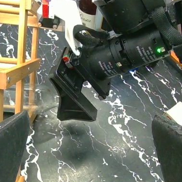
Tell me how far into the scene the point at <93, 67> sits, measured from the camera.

28.9 cm

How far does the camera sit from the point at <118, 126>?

47.8 cm

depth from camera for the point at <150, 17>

23.0 cm

